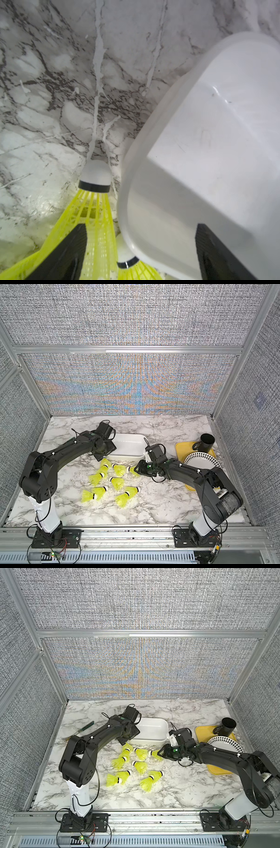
Give the distance from the end effector fingertips to the storage box seen at column 249, row 145.
16.8 centimetres
